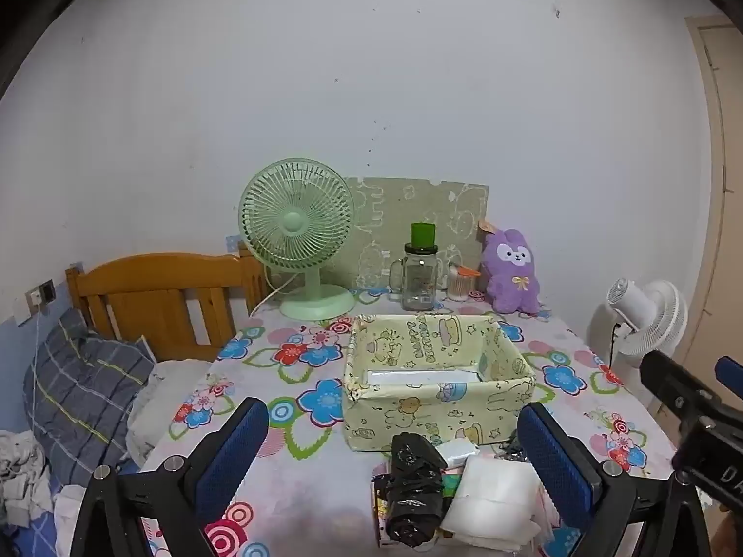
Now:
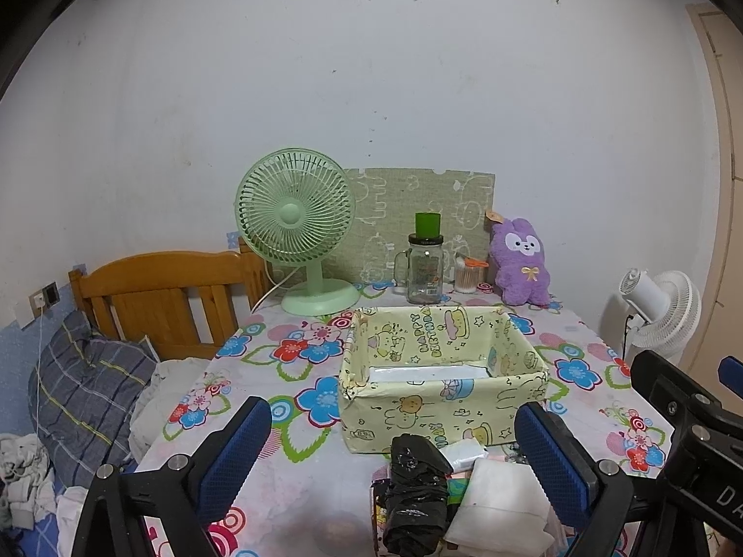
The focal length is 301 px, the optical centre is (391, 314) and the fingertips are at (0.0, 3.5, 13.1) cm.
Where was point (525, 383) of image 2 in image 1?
[513, 387]
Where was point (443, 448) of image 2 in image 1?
[438, 446]
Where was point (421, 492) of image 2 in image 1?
[419, 484]
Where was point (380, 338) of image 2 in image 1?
[378, 344]
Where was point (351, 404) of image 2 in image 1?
[355, 405]
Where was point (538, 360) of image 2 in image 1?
[525, 367]
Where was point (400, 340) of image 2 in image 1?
[397, 346]
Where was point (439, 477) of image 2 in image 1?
[434, 471]
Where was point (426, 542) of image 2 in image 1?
[425, 529]
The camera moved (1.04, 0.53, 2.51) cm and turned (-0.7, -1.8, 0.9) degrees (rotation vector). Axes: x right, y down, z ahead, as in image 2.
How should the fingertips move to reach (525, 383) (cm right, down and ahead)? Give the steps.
Same point in image 1: (513, 387)
Lens distortion: small
Without the rotation = (513, 387) rotated by (0.7, 1.8, -0.9) degrees = (525, 382)
Parallax in y = 382 - 383 = -1 px, too small to triangulate
Depth by eye ≈ 24.9 cm
Right of the camera ≈ 12.3 cm
Down from the camera ≈ 6.3 cm
From the fingertips = (right, down, depth) - fingertips = (12.3, 6.3, 24.9) - (0.0, 3.5, 13.1) = (12.3, 2.8, 11.8) cm
Is that point where the fingertips would close? no
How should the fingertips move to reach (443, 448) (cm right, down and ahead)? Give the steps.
Same point in image 1: (438, 446)
Lens distortion: small
Without the rotation = (438, 446) rotated by (0.7, 1.8, -0.9) degrees = (450, 442)
Parallax in x = 450 - 443 = 7 px, too small to triangulate
Depth by eye ≈ 26.8 cm
Right of the camera ≈ 5.1 cm
Down from the camera ≈ 13.0 cm
From the fingertips = (right, down, depth) - fingertips = (5.1, 13.0, 26.8) - (0.0, 3.5, 13.1) = (5.1, 9.5, 13.7) cm
Is that point where the fingertips would close? no
